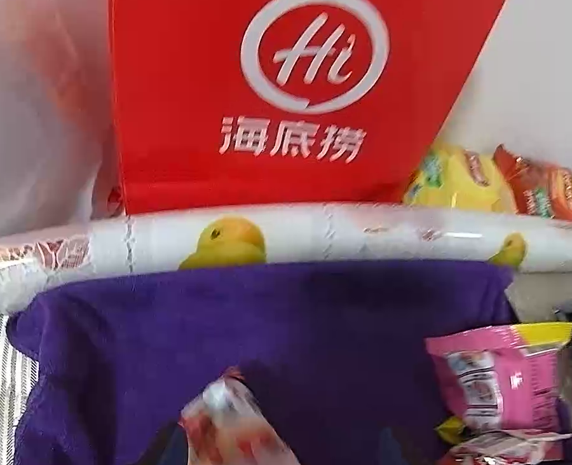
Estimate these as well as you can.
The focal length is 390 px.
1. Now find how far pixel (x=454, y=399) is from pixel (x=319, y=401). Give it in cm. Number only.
8.9
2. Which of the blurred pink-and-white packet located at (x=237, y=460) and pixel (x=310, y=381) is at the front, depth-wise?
blurred pink-and-white packet located at (x=237, y=460)
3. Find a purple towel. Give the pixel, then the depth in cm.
(x=290, y=321), 25.1 cm
